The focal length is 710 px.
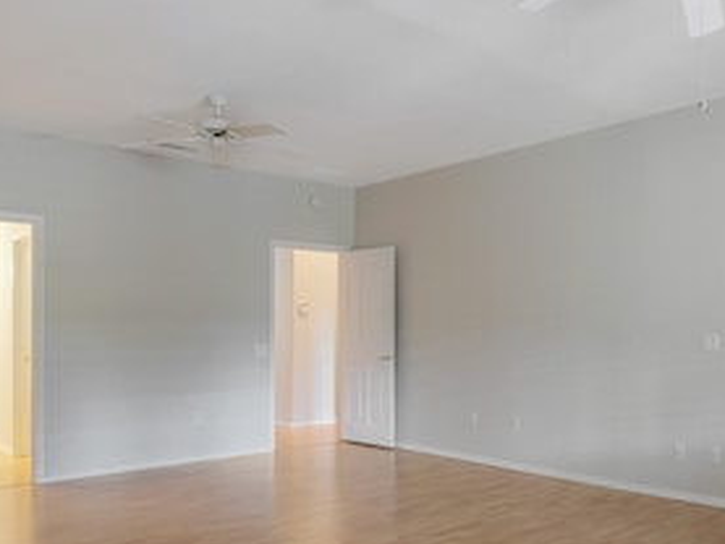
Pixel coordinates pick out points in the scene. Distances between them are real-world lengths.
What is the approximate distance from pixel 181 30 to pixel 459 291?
12.3 feet

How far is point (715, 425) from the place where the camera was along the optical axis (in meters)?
4.68

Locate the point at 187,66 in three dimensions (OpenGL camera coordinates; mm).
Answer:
(-1005, 1235, -4601)

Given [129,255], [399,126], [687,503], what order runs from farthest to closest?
1. [129,255]
2. [399,126]
3. [687,503]

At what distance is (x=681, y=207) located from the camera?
5009 mm

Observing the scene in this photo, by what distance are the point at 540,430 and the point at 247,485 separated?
2485 mm

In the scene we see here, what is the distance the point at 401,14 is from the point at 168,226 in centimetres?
387

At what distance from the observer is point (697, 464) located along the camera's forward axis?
4779 mm

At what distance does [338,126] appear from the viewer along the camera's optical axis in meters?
5.75

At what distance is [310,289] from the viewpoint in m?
9.69

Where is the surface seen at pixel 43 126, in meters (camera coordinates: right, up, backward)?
(-2.42, 1.12, -6.14)

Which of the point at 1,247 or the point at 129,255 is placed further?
the point at 1,247

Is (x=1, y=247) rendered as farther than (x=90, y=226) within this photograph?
Yes

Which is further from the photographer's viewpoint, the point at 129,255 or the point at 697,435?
the point at 129,255

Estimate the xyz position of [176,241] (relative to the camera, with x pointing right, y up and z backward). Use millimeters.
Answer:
(-1640, 263, -6985)

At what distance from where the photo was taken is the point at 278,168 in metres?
7.30

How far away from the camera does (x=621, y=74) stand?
4.44m

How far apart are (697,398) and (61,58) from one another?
4700 millimetres

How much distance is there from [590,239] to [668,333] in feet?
3.48

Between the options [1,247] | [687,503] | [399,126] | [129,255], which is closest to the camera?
[687,503]

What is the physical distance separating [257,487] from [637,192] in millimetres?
3800

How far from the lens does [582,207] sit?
18.9 feet

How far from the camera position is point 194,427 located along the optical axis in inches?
276
